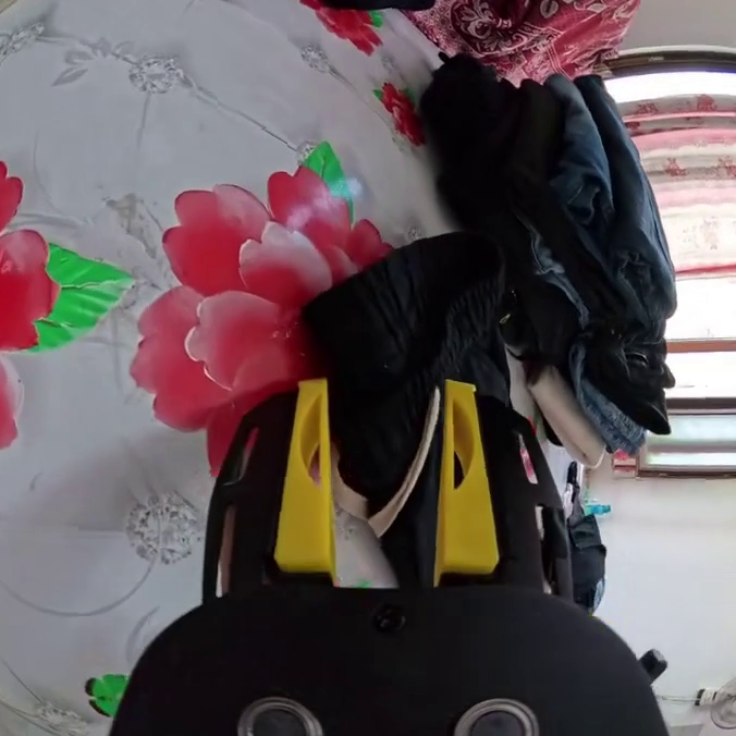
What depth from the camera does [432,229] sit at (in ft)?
1.06

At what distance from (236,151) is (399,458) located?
8.71 inches

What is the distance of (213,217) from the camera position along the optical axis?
15.2cm

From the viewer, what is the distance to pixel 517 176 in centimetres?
26.2

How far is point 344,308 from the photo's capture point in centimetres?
18.2

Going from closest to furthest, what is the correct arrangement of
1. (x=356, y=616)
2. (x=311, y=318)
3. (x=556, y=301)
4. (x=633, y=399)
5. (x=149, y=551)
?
1. (x=356, y=616)
2. (x=149, y=551)
3. (x=311, y=318)
4. (x=556, y=301)
5. (x=633, y=399)

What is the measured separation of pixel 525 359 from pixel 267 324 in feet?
1.82

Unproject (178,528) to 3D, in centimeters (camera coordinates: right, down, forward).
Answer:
(-10.1, 8.1, 12.9)

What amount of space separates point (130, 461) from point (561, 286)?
0.49 m

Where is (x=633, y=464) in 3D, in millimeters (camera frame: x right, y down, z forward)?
(2386, 857, 2029)

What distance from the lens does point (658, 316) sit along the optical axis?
351mm

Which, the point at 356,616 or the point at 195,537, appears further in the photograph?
the point at 195,537

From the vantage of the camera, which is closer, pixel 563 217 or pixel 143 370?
pixel 143 370

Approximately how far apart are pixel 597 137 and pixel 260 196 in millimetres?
377

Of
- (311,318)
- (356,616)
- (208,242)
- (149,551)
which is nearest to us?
(356,616)

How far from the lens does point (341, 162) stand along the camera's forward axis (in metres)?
0.22

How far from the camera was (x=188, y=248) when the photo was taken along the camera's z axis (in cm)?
14.3

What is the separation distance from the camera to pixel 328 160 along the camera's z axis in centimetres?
21.3

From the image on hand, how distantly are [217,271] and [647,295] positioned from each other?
1.675 ft

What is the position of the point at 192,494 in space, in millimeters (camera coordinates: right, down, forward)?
(-93, 65, 139)

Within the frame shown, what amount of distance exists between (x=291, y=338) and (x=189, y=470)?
9.7 centimetres

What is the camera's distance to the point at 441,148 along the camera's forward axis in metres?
0.34

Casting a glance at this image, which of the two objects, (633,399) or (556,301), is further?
(633,399)
